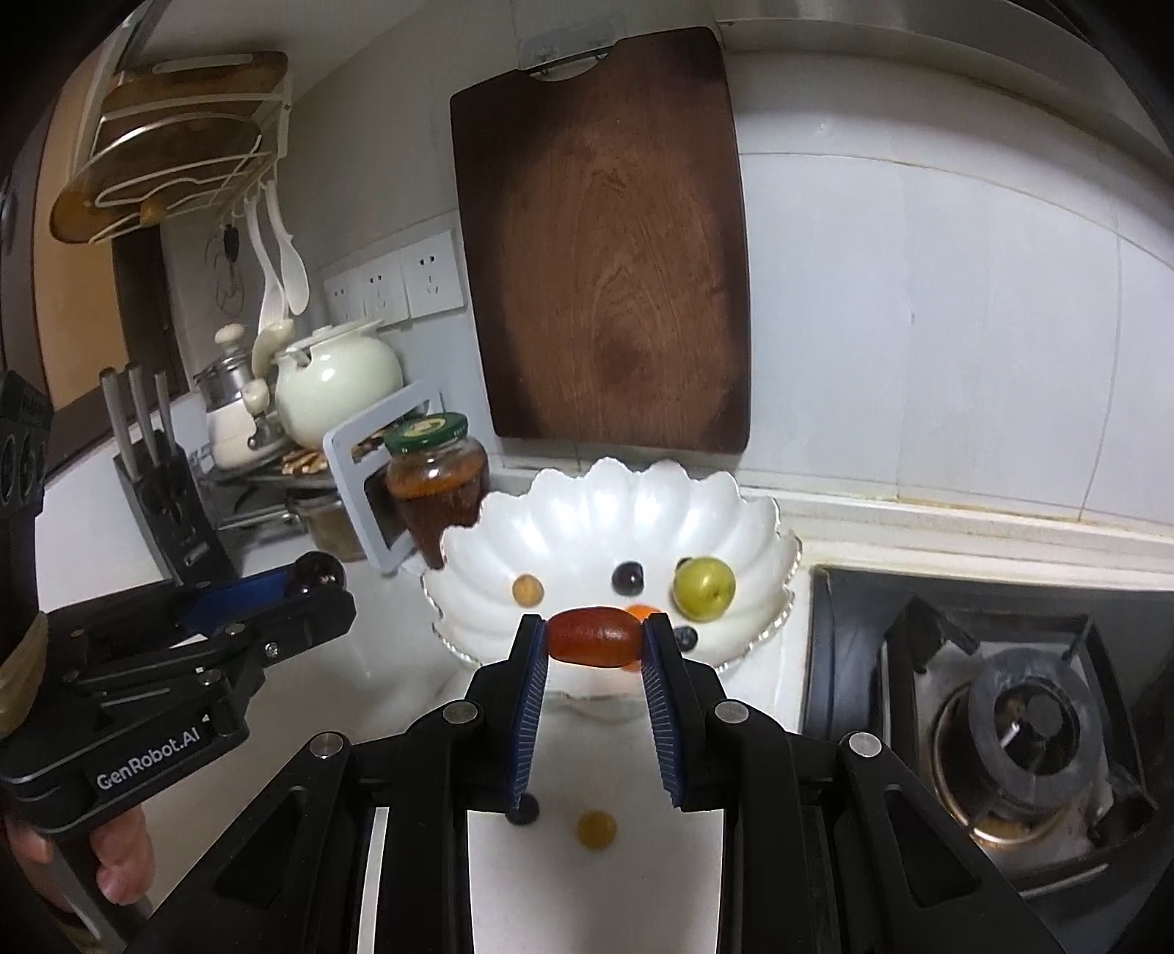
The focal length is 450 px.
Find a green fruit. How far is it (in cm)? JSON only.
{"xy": [703, 581], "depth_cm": 31.7}
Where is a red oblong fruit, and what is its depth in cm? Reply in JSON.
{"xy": [605, 637], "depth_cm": 11.9}
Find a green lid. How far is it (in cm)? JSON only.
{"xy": [438, 428], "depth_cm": 39.0}
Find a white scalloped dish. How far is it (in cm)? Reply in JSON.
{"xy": [572, 528], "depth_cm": 44.2}
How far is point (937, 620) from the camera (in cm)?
22.3
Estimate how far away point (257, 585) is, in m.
0.139
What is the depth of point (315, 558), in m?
0.147
